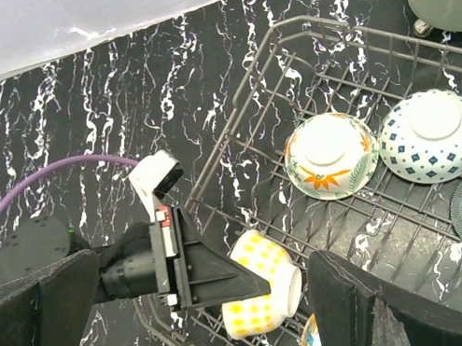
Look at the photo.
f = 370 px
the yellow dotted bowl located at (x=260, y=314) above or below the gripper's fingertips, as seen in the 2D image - Below
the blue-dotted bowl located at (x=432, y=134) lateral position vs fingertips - Right: 24.3 centimeters
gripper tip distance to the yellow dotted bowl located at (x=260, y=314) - 24.0 centimeters
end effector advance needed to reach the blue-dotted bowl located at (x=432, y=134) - 23.7 centimeters
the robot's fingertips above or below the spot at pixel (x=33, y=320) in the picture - Above
